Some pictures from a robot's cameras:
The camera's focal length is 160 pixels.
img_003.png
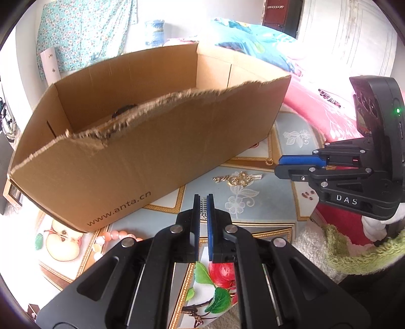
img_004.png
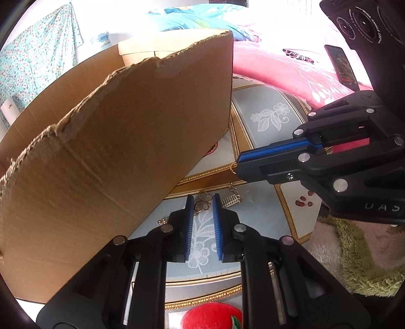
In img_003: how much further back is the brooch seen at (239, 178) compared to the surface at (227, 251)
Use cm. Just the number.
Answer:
12.2
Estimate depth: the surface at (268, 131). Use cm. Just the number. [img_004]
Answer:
17.2
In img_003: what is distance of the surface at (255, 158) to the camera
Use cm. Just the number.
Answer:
21.4
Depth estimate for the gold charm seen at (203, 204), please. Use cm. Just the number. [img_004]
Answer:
13.1
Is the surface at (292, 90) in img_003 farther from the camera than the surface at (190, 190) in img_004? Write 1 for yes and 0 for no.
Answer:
1
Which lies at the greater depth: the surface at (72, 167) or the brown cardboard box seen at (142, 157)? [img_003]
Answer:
brown cardboard box seen at (142, 157)
